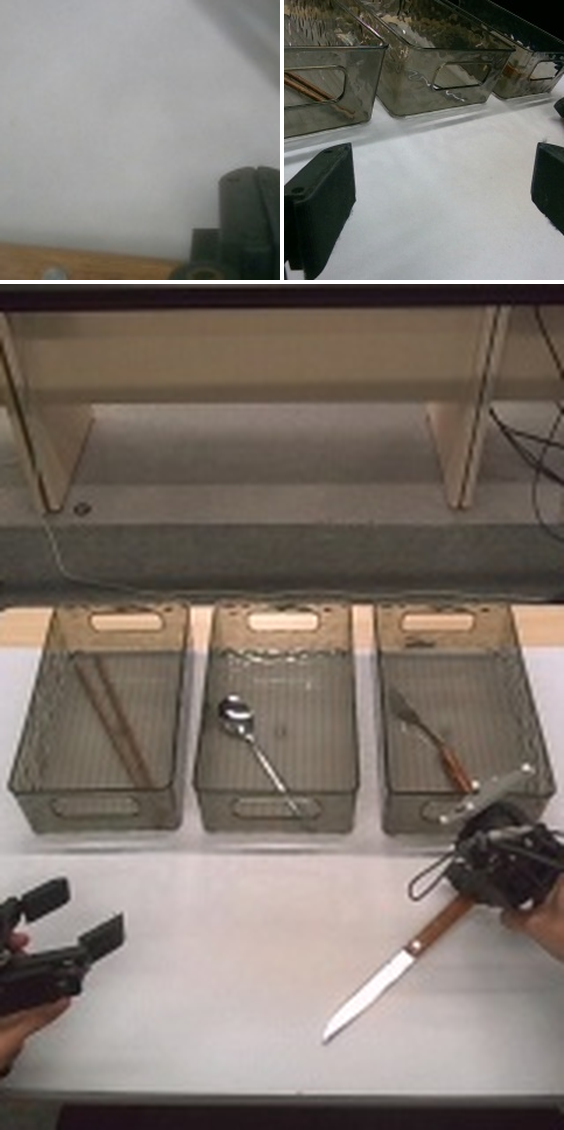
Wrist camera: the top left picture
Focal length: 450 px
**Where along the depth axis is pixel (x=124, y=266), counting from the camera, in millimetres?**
105

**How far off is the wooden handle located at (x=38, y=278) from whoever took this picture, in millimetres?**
107

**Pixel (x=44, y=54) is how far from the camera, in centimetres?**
13

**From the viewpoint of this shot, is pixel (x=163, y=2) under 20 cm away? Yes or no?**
Yes.

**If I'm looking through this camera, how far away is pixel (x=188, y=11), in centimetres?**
13

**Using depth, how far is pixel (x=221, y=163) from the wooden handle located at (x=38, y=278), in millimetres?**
54

